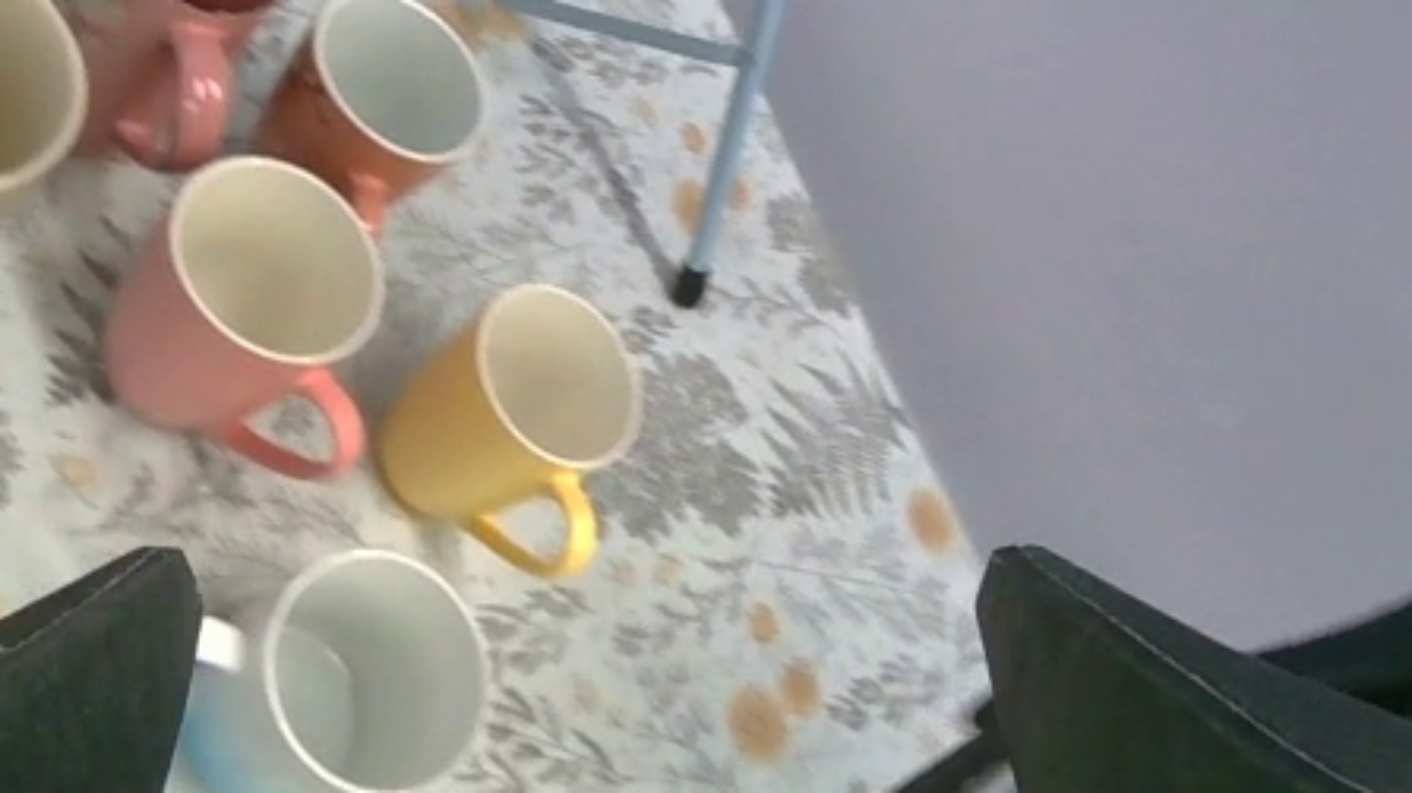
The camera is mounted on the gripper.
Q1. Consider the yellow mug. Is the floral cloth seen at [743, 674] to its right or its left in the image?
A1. right

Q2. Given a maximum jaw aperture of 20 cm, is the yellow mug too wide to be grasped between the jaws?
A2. no

